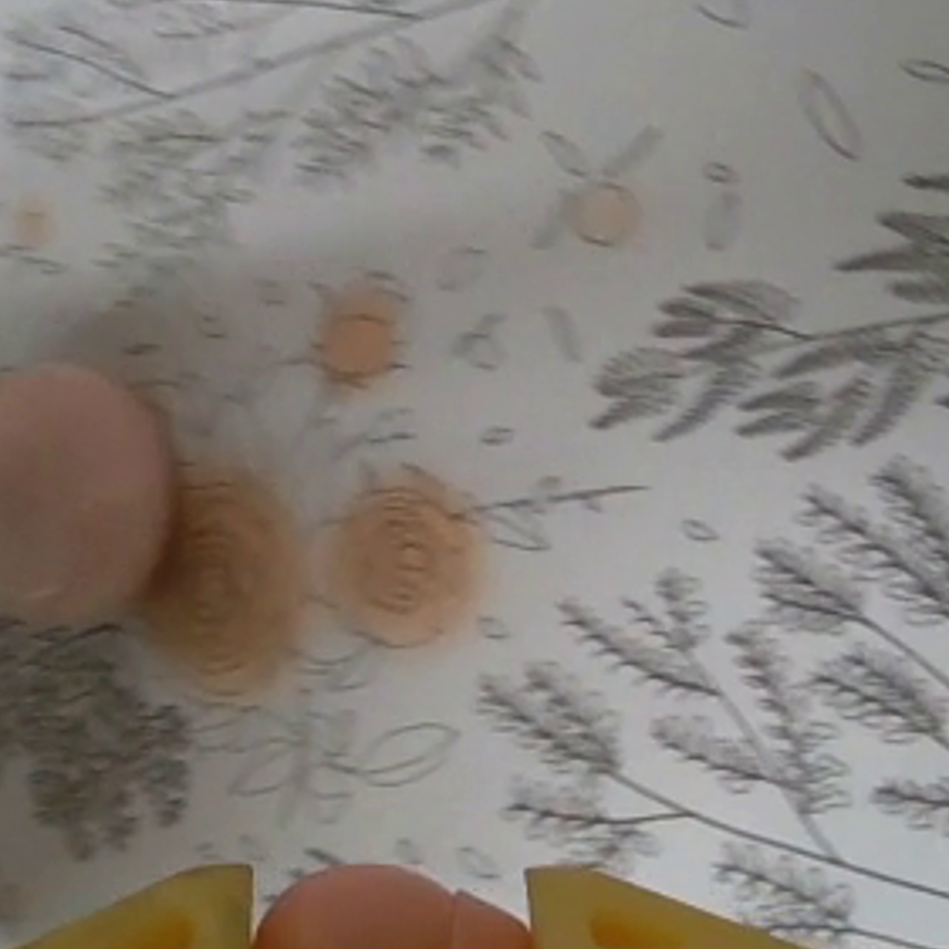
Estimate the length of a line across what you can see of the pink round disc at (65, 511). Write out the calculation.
Physical span: about 4.7 cm
Endpoints: (65, 366), (65, 623)
Span in the image = 623 - 366 = 257 px
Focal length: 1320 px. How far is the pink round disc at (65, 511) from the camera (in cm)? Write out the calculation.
Depth = focal length * physical span / span in the image = 1320 * 4.7 / 257 = 24.1 cm
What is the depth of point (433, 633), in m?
0.213
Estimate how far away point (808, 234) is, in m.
0.177
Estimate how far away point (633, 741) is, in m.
0.191
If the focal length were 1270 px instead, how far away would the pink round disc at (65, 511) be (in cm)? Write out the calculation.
Depth = focal length * physical span / span in the image = 1270 * 4.7 / 257 = 23.2 cm
